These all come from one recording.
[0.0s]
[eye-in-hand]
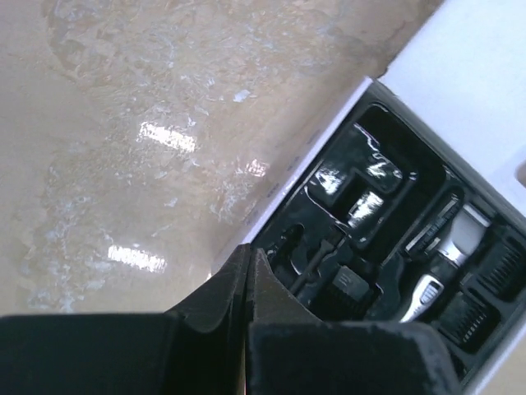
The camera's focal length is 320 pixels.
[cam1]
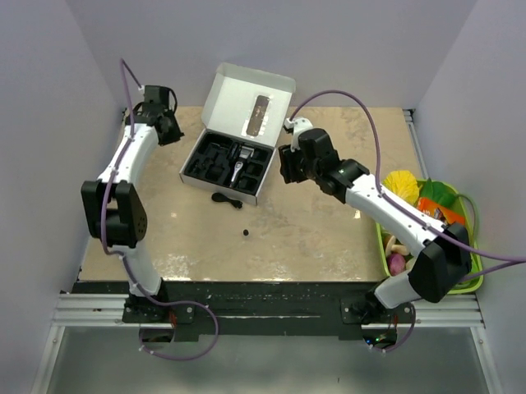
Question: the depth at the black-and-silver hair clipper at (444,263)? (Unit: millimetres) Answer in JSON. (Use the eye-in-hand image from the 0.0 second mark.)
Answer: {"result_mm": 293}

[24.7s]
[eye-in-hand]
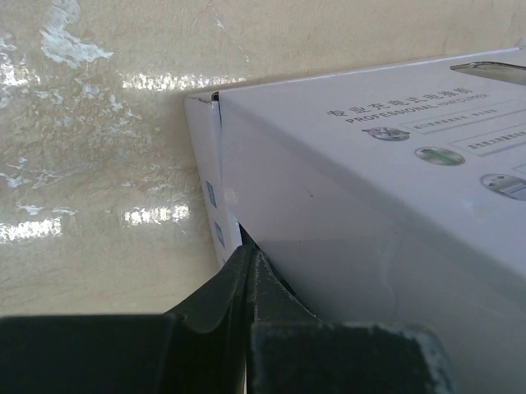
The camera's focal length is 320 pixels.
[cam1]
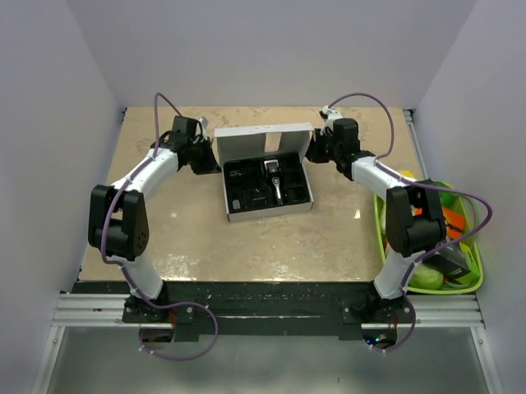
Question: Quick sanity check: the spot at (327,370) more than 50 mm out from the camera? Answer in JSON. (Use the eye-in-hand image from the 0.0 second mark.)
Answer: {"result": false}

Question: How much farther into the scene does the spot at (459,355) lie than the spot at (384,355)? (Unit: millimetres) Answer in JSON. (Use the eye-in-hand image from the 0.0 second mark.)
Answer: {"result_mm": 275}

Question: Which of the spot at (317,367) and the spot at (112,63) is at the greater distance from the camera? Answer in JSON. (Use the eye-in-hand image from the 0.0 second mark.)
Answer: {"result": "spot at (112,63)"}

